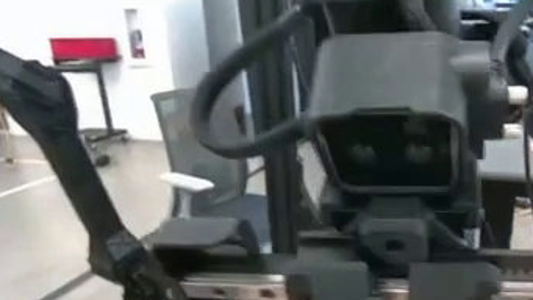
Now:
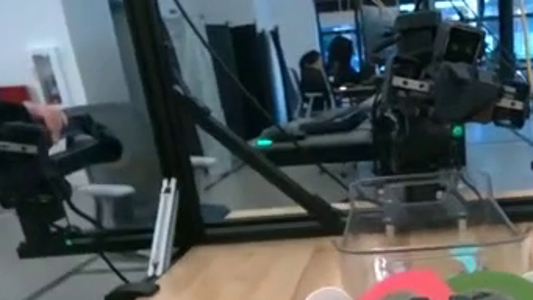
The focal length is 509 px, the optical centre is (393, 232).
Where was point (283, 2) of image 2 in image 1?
out of view
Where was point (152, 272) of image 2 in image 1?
out of view
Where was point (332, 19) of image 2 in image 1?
out of view
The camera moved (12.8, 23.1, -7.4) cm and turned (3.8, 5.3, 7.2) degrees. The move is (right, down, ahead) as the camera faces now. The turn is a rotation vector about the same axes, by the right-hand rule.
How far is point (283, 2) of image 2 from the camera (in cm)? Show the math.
Match in image 1: out of view, so can't triangulate
Depth ≈ 460.2 cm
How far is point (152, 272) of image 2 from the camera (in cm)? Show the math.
Match in image 1: out of view, so can't triangulate
Depth ≈ 68.1 cm
